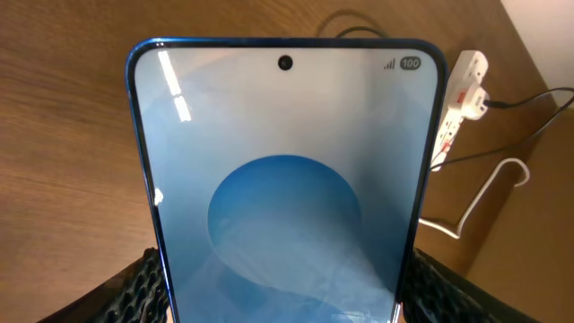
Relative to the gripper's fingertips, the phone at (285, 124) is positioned 0 mm to the right, 49 mm up and 2 mm back.
